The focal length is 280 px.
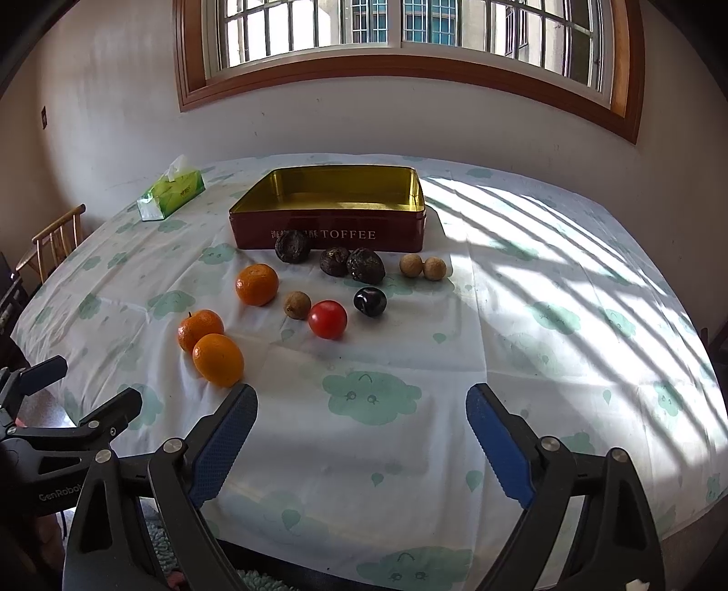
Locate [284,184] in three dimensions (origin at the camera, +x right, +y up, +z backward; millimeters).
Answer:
(-133, 212, -432)

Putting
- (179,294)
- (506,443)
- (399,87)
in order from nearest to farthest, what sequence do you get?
(506,443) → (179,294) → (399,87)

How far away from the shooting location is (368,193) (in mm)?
435

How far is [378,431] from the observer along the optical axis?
170mm

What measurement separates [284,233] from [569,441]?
1.083 feet

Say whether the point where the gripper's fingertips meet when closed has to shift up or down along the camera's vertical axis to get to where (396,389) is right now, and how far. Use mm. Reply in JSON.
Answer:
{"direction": "down", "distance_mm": 21}

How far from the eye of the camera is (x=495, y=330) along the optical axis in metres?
0.23

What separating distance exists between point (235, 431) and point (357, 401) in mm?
107

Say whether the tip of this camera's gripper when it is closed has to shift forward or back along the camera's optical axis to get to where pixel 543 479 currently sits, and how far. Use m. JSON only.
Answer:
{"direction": "back", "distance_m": 0.076}

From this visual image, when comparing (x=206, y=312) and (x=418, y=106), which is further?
(x=418, y=106)

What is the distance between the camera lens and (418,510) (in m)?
0.13

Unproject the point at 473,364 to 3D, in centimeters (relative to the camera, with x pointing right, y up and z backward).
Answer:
(8.7, -4.4, -20.4)

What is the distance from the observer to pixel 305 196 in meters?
0.43

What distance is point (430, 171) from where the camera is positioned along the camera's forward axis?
541mm

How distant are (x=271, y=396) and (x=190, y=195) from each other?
19.95 inches

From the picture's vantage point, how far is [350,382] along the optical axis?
197 mm

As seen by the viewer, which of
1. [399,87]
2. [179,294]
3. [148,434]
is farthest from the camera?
[399,87]

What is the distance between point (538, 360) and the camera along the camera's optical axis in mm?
202

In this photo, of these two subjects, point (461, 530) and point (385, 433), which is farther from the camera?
point (385, 433)

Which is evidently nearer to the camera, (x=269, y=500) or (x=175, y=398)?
(x=269, y=500)

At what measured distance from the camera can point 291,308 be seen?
227 mm

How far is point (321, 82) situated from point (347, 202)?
20.55 inches

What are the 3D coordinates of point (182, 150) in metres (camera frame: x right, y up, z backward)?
(-0.714, 0.629, -0.809)

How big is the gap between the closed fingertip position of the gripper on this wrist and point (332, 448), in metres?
0.06

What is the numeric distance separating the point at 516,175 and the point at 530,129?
0.625ft

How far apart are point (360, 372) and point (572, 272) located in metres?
0.31

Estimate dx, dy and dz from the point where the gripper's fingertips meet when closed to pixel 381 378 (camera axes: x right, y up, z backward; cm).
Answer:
(1.3, -1.4, -7.0)
